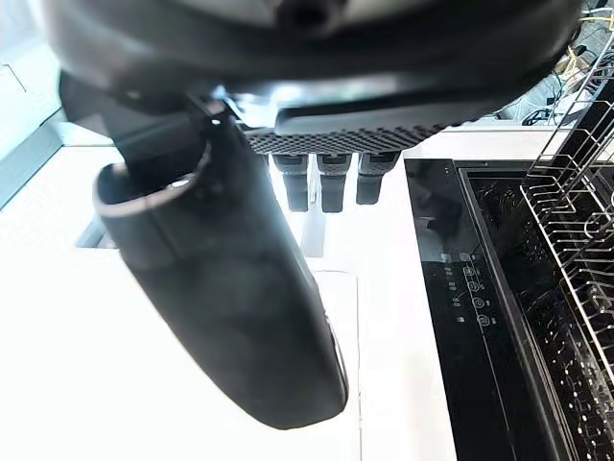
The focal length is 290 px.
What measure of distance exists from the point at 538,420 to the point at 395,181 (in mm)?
377

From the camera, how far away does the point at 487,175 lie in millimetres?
582

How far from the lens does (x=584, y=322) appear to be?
0.384 meters

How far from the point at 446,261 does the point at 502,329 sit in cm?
11.9

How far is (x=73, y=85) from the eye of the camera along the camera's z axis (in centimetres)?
4.8

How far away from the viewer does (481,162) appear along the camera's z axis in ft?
1.972

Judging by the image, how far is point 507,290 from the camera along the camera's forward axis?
41.0 cm

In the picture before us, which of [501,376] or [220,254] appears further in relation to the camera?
[501,376]

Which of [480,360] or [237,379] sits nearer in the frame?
[237,379]

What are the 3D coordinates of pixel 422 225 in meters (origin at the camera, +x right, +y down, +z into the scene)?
(0.196, -0.014, 0.506)

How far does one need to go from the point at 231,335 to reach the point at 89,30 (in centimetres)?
5.9

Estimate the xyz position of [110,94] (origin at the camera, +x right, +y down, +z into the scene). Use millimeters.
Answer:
(-33, -23, 49)

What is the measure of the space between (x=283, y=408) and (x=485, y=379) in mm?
359

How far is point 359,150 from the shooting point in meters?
0.089

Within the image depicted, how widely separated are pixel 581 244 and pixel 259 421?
0.579m

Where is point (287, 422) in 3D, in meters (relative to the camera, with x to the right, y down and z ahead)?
(-0.007, 0.054, 0.083)

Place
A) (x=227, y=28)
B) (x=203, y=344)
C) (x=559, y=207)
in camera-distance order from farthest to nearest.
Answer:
(x=559, y=207) > (x=203, y=344) > (x=227, y=28)

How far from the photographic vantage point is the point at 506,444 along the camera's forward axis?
0.982 ft

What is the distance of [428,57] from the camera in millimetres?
46

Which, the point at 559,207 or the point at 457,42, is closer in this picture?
the point at 457,42

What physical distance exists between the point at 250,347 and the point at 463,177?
0.608 m

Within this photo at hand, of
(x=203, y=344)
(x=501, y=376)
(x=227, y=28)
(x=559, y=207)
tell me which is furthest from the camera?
(x=559, y=207)

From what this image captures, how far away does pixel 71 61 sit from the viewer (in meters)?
0.045
